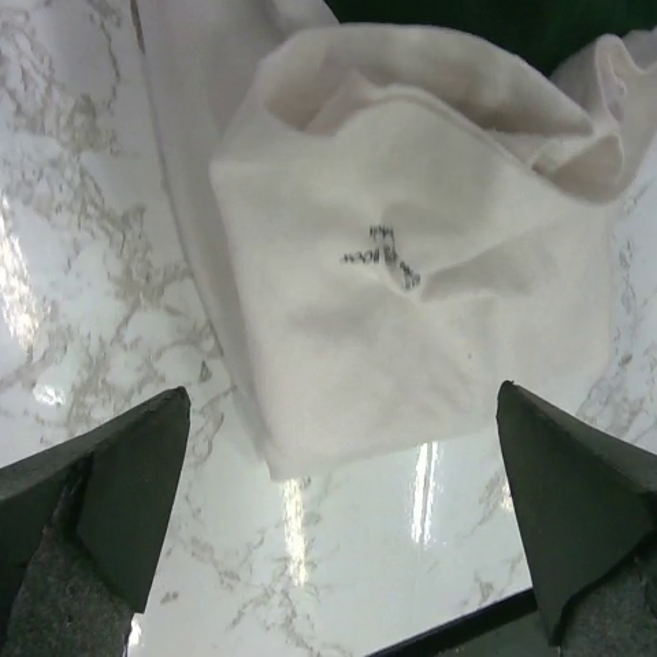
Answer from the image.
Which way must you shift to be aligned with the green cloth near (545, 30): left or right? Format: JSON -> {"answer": "right"}
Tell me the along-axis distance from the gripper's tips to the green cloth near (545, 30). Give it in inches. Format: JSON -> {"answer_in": 6}
